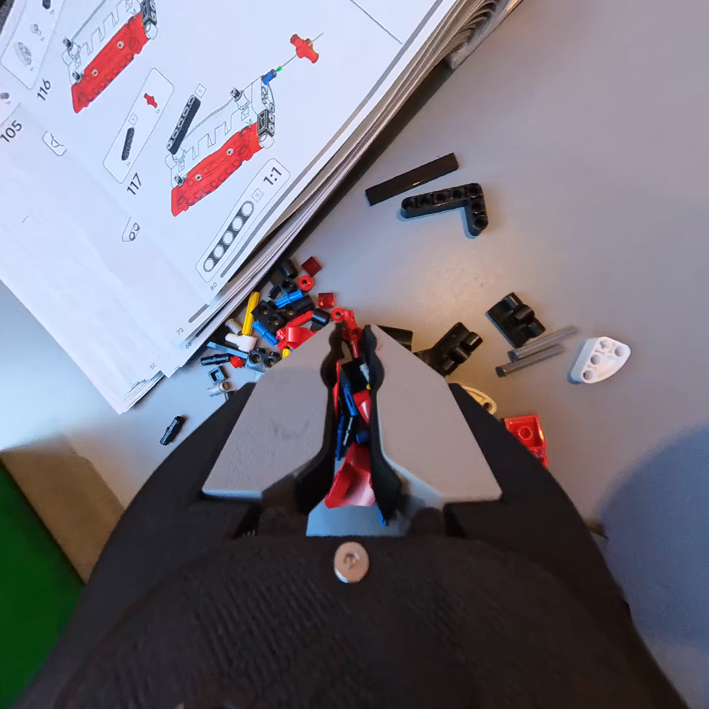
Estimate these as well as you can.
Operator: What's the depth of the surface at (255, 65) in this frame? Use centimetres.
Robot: around 13.1 cm
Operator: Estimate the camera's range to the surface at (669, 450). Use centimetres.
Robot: around 14.4 cm
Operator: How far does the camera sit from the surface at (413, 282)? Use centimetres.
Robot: around 15.5 cm
